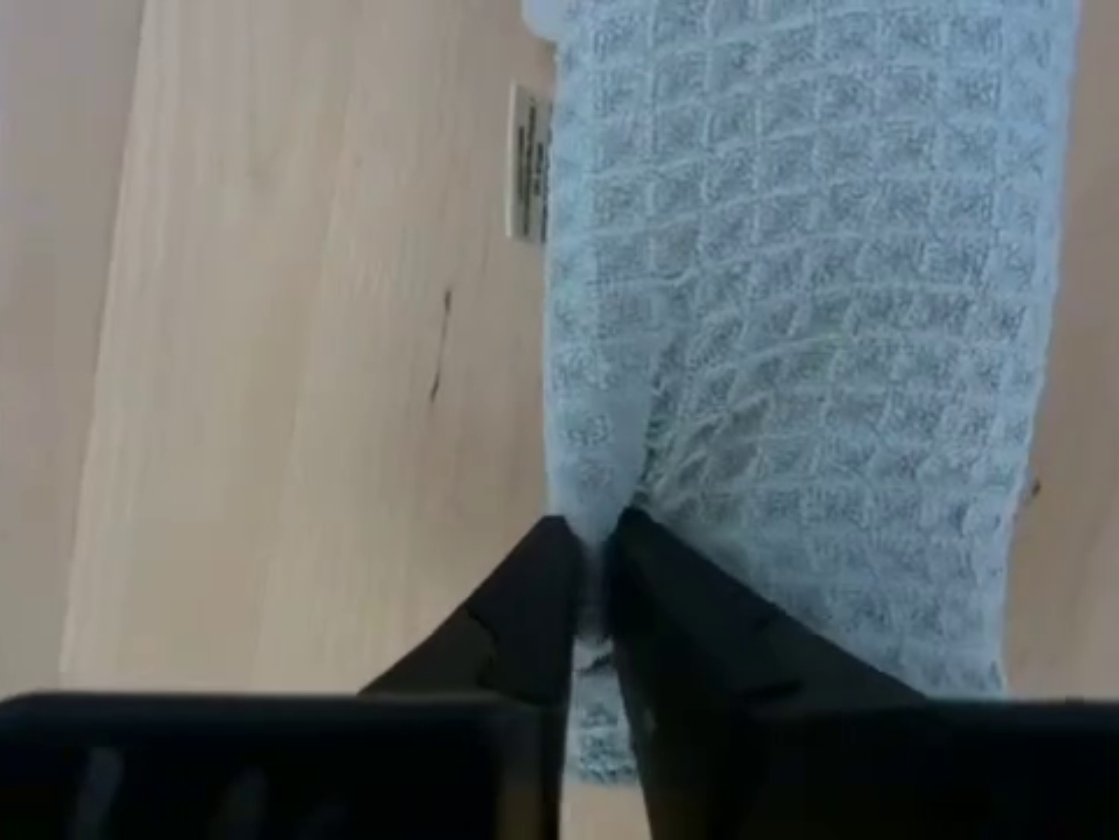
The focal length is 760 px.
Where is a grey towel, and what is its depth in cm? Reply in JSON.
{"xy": [810, 143], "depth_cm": 9.7}
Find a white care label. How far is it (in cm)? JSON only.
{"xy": [530, 106], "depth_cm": 13.4}
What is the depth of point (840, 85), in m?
0.096
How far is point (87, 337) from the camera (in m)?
0.159
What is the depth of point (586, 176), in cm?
10.3
